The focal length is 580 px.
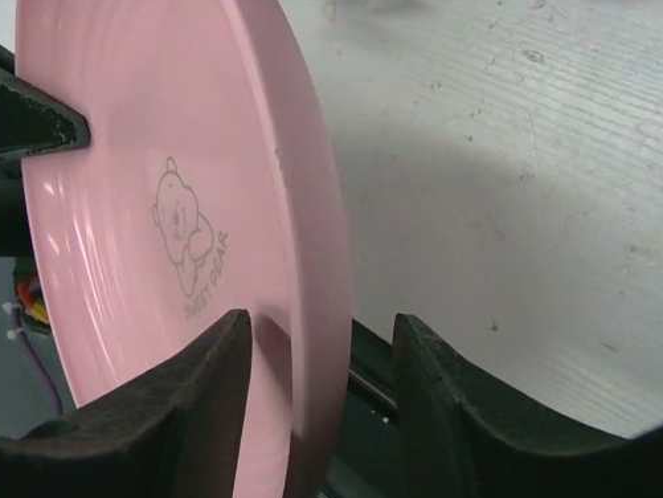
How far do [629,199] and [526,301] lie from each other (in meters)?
0.062

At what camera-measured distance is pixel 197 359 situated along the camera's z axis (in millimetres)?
105

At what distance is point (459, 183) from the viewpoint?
0.281 m

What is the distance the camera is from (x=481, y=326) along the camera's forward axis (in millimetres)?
274

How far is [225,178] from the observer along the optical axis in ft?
0.495

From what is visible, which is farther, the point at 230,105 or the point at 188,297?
the point at 188,297

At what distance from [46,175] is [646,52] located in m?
0.254

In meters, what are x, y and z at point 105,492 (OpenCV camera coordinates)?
(-0.019, 0.021, 0.048)

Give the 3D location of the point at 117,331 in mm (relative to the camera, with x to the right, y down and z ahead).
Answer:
(-85, 33, 228)

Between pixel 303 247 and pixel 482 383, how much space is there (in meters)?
0.037

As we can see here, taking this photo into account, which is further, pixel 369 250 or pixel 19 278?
pixel 19 278

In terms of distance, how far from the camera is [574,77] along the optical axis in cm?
25.0

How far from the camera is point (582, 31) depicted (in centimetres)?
24.8

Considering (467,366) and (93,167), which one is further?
(93,167)

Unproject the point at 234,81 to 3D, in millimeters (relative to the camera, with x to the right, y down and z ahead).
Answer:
(-23, -40, 137)

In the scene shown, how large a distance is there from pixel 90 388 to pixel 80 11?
14.1 cm

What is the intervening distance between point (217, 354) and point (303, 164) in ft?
0.131

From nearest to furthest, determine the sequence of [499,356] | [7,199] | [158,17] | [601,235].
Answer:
[158,17], [601,235], [499,356], [7,199]

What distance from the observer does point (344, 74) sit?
1.048ft

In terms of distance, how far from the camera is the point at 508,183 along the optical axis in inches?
10.51

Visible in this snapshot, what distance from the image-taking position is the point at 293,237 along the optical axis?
0.304ft

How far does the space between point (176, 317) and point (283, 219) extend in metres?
0.113

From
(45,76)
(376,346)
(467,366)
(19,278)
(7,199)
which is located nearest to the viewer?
(467,366)
